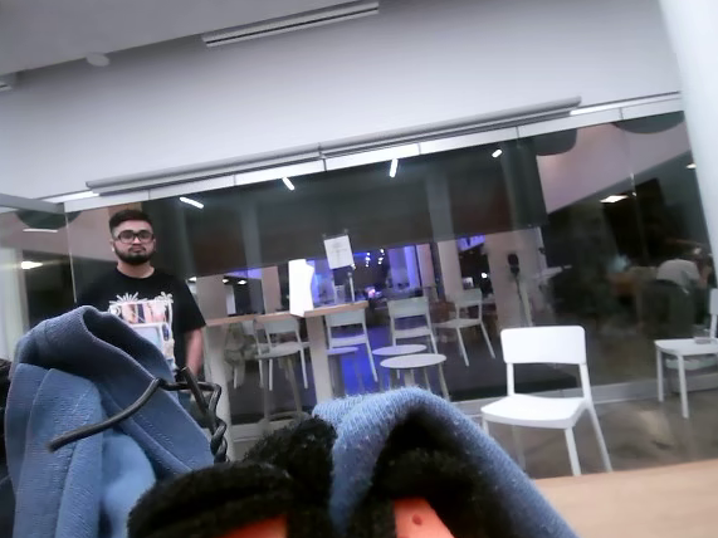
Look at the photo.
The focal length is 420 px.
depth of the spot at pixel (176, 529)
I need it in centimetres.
6.5 centimetres

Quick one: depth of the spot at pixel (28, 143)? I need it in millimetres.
2843 millimetres

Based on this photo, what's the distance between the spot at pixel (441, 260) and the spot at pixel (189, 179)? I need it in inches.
76.4 inches

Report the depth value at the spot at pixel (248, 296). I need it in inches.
125.5 inches

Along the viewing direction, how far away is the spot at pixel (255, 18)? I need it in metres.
2.706 metres

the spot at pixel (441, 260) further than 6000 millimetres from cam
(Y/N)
N

